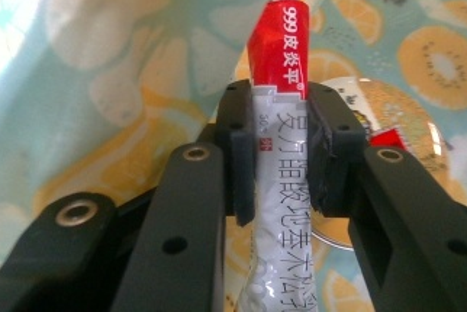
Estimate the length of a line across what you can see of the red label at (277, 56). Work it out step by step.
Physical span ≈ 2.5 cm
Opposite edges: (277, 89), (279, 1)
Apparent span = √((279 - 277)² + (89 - 1)²) = 88 px
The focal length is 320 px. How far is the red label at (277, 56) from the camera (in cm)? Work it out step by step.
Depth = focal length × physical span / apparent span = 320 × 2.5 / 88 = 9.1 cm
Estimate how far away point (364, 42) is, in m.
0.17
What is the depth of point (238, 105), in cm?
9.4
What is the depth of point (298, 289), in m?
0.09
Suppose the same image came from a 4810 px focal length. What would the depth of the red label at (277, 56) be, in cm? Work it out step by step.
Depth = focal length × physical span / apparent span = 4810 × 2.5 / 88 = 136.6 cm
